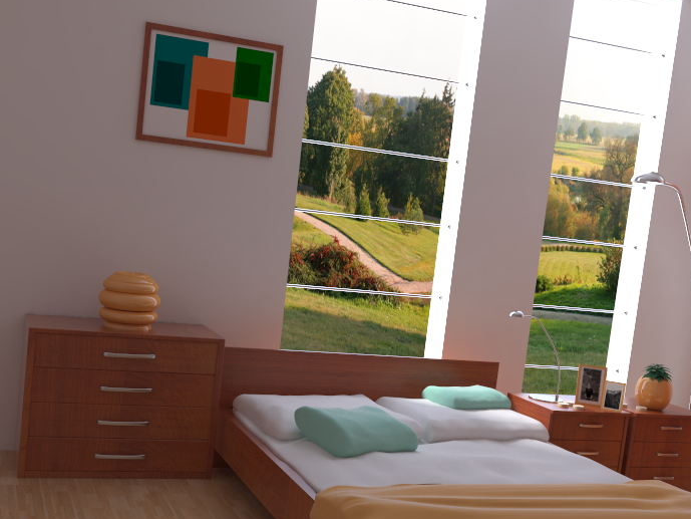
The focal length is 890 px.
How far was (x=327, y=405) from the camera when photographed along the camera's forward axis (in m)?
3.79

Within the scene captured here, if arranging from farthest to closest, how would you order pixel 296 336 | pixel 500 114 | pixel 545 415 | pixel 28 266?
pixel 296 336, pixel 500 114, pixel 545 415, pixel 28 266

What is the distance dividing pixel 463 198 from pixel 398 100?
2.24 m

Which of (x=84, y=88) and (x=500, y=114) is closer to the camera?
(x=84, y=88)

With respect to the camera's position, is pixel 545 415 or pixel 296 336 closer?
pixel 545 415

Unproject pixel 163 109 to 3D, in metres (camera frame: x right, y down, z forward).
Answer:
(-0.82, -0.67, 4.01)

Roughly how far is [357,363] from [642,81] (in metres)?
3.91

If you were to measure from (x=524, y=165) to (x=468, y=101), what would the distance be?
445mm

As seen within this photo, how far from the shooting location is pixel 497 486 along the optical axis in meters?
3.00

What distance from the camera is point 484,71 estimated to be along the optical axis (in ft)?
15.2

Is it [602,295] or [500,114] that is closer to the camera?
[500,114]

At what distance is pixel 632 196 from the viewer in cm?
524

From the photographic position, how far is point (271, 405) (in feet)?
12.0

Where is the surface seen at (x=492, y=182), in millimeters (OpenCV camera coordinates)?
(759, -397, 4688)

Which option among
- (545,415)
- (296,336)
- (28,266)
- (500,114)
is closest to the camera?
(28,266)

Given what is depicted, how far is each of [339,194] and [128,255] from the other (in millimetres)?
2801

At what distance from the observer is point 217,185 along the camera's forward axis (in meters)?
4.13

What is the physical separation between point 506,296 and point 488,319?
16cm

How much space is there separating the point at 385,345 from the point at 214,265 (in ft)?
9.37

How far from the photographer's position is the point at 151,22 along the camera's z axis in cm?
397

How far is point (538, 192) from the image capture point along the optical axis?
15.7ft

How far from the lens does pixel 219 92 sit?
410 cm

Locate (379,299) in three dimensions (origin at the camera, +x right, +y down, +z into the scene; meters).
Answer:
(0.26, 0.31, 6.75)
